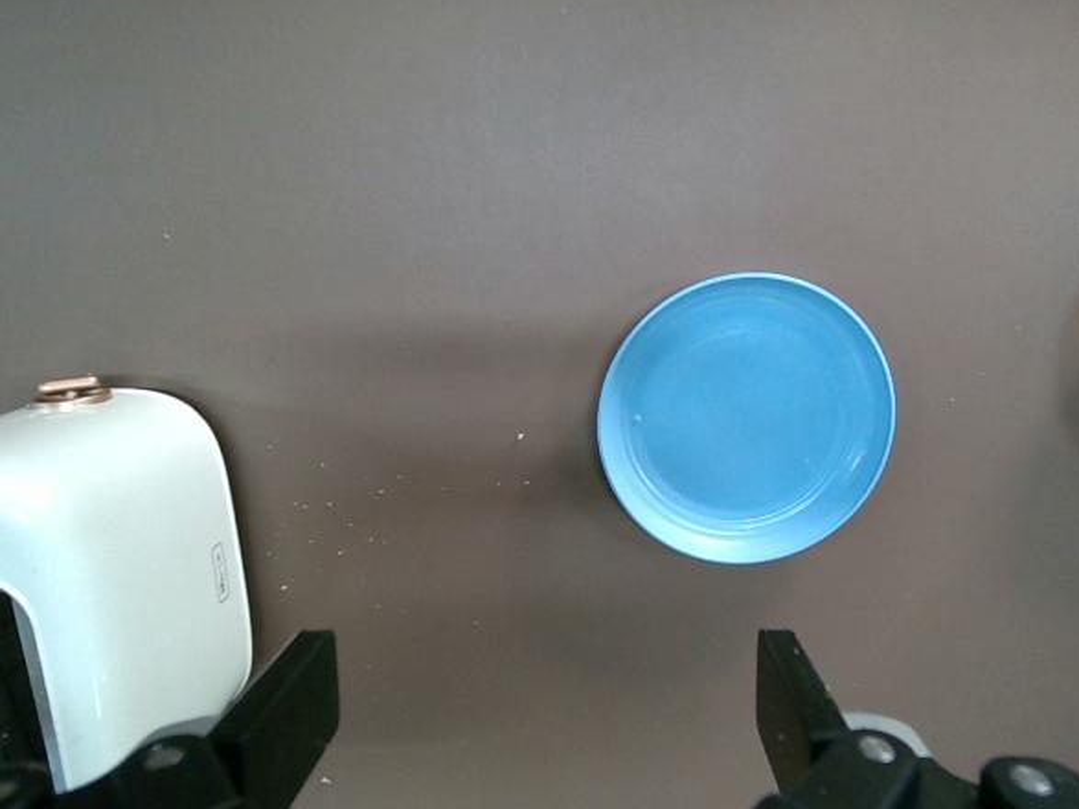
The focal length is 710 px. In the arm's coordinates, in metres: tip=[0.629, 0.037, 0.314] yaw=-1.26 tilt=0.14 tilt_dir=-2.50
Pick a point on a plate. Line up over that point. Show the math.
Plate: pixel (745, 418)
Where the gripper would land: (556, 363)
Error right in the picture: about 0.129 m
Error up in the picture: about -0.041 m
Picture right, in the arm's axes = (cos(yaw), sin(yaw)) = (cos(-1.26), sin(-1.26)) = (0.306, -0.952)
Picture up, in the arm's axes = (-sin(yaw), cos(yaw)) = (0.952, 0.306)
Move = error right * picture right + error up * picture up = 0.129 * (0.306, -0.952) + (-0.041) * (0.952, 0.306) = (0.000, -0.135) m
New position = tip + move = (0.629, 0.037) + (0.000, -0.135) = (0.629, -0.098) m
Length of the move = sqrt(0.000^2 + (-0.135)^2) = 0.135 m
Lined up before the move (within 0.02 m)? 0.135 >= 0.02, so no
